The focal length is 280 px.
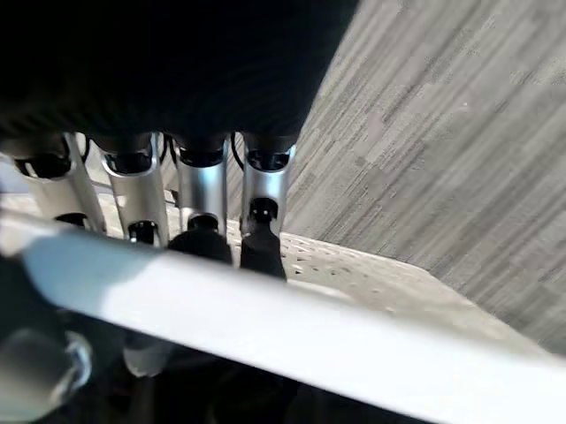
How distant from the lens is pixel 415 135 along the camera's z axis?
0.751 meters

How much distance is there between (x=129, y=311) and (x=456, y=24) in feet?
3.129

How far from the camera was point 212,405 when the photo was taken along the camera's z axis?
7.2 cm

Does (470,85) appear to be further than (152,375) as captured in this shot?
Yes

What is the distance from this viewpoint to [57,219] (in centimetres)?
9.2

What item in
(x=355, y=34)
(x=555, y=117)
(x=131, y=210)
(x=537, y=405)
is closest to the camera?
(x=537, y=405)

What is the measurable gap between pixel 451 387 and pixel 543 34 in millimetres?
831

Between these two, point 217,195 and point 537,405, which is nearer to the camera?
point 537,405

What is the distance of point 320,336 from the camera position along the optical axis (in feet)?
0.212

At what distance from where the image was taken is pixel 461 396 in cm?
6.5

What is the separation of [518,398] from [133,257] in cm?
9.6

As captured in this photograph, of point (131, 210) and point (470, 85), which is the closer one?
point (131, 210)

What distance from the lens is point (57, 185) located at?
0.087 meters

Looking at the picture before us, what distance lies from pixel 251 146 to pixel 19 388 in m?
0.091

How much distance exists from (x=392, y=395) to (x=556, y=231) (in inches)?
26.96

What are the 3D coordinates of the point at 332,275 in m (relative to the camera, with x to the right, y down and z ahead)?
(0.031, 0.024, 0.136)

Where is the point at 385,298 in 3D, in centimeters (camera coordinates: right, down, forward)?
(5.0, 3.1, 12.0)

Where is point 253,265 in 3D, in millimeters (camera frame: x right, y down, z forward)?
(-5, 14, 95)

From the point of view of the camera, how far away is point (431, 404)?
0.065m

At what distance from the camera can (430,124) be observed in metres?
0.723

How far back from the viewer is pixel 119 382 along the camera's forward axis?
0.073 metres

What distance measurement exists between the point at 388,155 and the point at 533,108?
31.4cm

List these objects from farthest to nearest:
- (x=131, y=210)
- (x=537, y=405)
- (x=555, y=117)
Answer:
(x=555, y=117) → (x=131, y=210) → (x=537, y=405)
